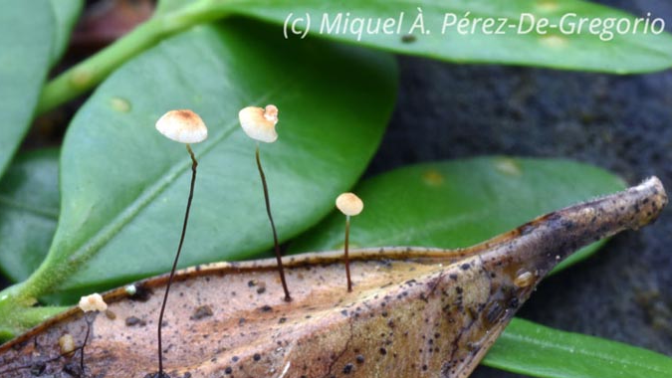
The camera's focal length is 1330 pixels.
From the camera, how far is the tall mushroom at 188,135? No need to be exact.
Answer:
roughly 4 centimetres
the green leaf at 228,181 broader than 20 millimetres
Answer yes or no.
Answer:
no
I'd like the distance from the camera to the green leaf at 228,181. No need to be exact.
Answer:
roughly 4 centimetres
